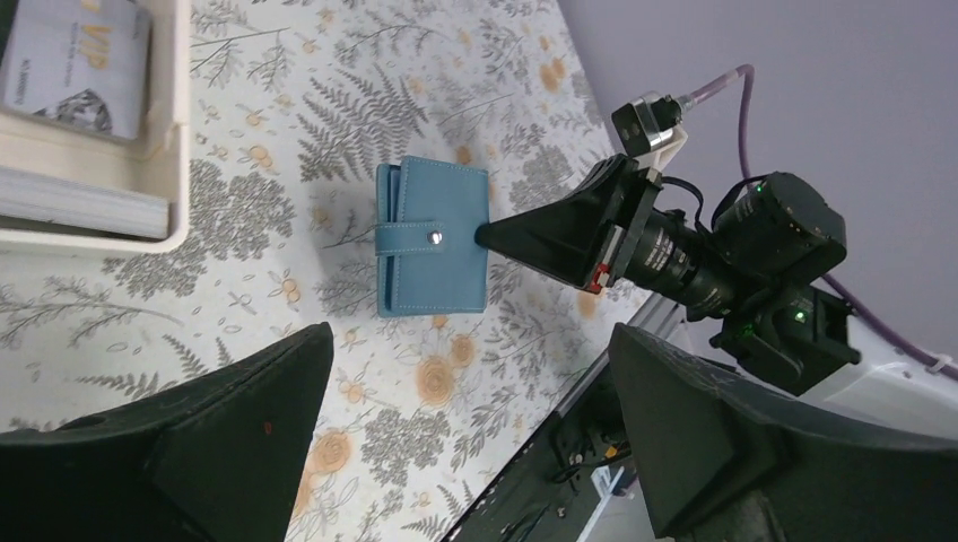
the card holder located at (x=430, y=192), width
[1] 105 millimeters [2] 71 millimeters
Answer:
2
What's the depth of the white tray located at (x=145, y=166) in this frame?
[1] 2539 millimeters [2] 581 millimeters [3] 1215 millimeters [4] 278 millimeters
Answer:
4
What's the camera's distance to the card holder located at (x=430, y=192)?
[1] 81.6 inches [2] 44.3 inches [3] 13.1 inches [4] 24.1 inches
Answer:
3
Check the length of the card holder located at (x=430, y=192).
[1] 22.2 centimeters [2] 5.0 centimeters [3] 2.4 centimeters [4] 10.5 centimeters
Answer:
4
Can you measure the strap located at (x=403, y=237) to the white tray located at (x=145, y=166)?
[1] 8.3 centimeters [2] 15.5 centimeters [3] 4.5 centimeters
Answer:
2
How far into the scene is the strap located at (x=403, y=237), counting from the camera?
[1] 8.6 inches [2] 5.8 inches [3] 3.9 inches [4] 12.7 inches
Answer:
4
